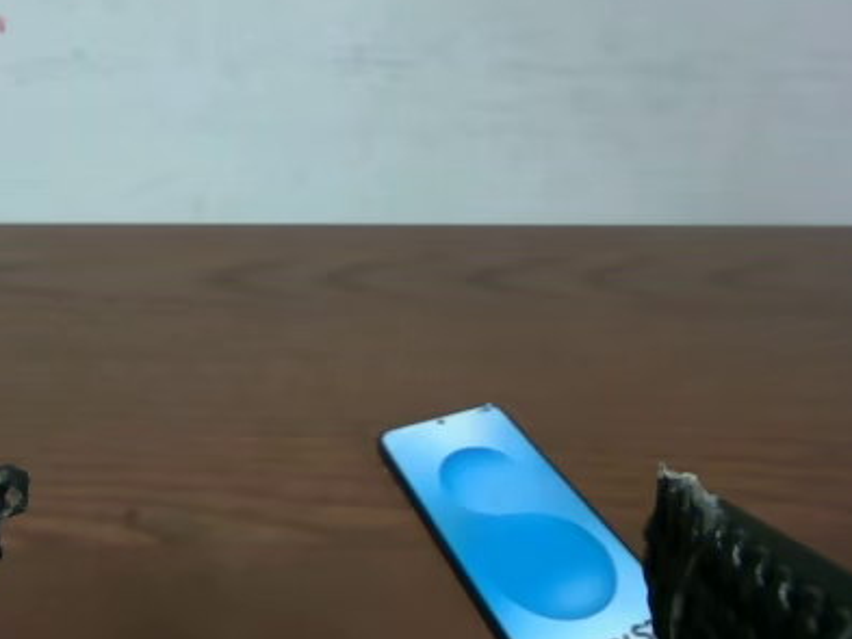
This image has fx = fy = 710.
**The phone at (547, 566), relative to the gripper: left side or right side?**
Right

